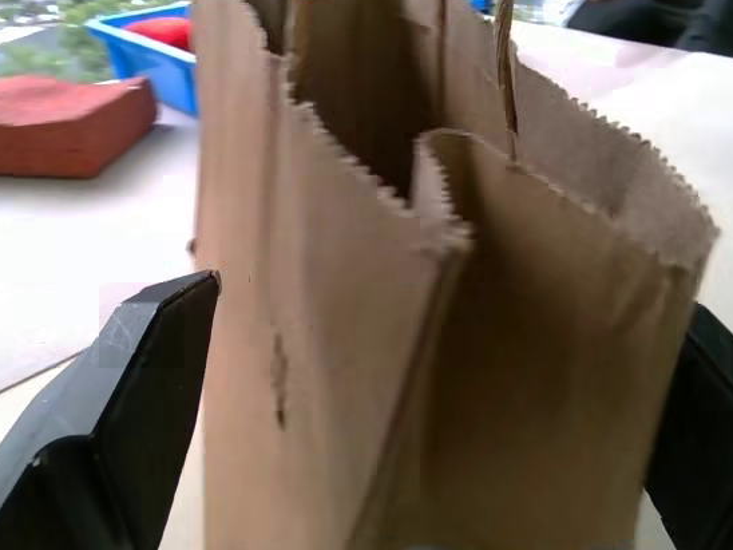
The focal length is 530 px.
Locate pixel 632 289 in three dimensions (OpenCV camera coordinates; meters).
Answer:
(0.030, 0.002, 0.061)

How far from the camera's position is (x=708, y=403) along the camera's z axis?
0.069 metres

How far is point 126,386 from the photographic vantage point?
6.4 centimetres

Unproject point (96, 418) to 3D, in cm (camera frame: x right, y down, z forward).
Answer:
(-3.1, 1.6, 6.0)

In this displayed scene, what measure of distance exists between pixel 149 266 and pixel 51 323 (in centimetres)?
5.2

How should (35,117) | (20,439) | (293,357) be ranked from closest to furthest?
1. (20,439)
2. (293,357)
3. (35,117)

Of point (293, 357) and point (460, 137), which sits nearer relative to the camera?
point (460, 137)

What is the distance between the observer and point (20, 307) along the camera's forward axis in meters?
0.246

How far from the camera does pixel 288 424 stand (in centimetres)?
10.2

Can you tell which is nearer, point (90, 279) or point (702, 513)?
point (702, 513)

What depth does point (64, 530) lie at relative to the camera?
0.197ft

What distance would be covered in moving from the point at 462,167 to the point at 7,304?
256mm

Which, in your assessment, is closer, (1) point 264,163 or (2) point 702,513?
(2) point 702,513

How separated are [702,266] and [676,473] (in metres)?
0.030

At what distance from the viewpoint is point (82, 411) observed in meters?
0.061

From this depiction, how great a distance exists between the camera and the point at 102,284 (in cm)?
25.8

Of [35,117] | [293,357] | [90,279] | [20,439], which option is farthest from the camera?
[35,117]

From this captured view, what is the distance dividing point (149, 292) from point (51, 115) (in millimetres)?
325

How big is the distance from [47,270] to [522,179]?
27.3 centimetres

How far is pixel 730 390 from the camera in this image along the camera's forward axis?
67mm

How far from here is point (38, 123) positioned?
0.332 m

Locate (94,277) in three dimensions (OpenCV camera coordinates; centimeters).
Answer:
(-13.8, 0.2, 26.4)
